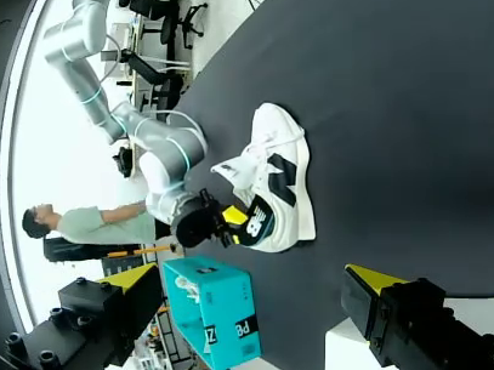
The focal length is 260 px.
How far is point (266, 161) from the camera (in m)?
0.461
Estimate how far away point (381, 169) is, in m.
0.347
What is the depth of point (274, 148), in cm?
46.5
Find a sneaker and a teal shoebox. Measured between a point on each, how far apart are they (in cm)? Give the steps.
Sneaker: at (267, 177), depth ~ 44.6 cm
Teal shoebox: at (219, 324), depth ~ 58.7 cm
Offset in the image plane ~ 40.7 cm
Depth offset = 58.7 - 44.6 = 14.1 cm
Total distance = sqrt(offset in the image plane**2 + depth offset**2) = sqrt(40.7**2 + 14.1**2) = 43.1 cm
